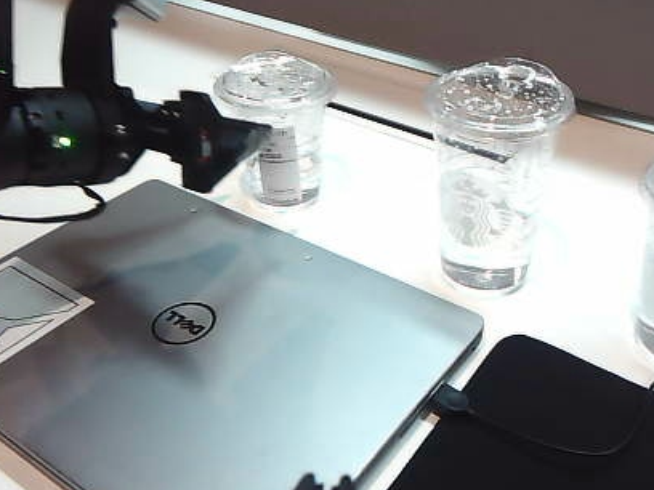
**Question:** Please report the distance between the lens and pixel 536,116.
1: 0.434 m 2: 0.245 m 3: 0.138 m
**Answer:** 1

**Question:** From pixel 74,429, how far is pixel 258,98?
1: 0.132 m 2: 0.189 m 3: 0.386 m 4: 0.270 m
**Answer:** 4

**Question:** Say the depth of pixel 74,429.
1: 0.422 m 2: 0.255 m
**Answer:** 1

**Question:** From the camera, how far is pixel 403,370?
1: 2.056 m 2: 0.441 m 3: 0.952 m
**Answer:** 2

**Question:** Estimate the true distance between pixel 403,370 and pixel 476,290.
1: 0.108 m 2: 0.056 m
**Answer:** 1

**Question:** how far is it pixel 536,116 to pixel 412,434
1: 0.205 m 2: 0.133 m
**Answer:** 1

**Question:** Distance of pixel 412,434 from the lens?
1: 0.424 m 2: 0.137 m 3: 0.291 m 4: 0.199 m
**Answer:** 1

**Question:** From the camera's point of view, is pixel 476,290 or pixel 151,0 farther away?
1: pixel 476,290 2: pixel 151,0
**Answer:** 1

